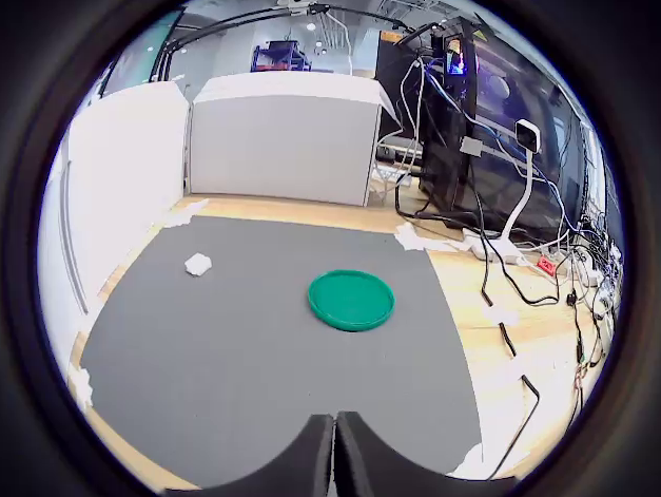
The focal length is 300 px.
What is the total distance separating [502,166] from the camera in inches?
16.75

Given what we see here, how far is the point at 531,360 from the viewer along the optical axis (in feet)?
0.719

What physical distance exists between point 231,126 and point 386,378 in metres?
0.445

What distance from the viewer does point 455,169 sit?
0.448m

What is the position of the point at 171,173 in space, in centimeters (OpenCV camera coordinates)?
(-27.7, -13.3, 42.7)

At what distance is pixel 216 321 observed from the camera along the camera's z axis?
0.820 feet

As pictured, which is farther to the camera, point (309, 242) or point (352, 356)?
point (309, 242)

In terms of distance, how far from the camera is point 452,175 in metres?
0.462

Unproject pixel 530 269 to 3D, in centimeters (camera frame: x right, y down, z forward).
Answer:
(35.0, 3.3, 39.4)

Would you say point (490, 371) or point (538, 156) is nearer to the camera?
point (490, 371)

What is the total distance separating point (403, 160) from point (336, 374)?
0.728 m

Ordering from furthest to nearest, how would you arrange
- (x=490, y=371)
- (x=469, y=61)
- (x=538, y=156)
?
(x=538, y=156) > (x=469, y=61) > (x=490, y=371)

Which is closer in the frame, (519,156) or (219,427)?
(219,427)

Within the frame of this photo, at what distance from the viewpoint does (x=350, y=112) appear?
42.6cm

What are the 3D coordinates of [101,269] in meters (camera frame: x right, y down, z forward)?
(-0.291, 0.023, 0.247)

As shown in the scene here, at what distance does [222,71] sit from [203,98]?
457.1cm

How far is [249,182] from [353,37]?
15.873 feet

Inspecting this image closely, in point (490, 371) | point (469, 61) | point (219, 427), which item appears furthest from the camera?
point (469, 61)

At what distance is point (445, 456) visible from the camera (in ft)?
0.460

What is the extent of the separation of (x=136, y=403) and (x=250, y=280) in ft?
0.673

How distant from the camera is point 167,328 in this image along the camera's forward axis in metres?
0.228

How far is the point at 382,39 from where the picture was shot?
0.534 metres

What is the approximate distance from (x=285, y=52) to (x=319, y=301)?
13.852ft
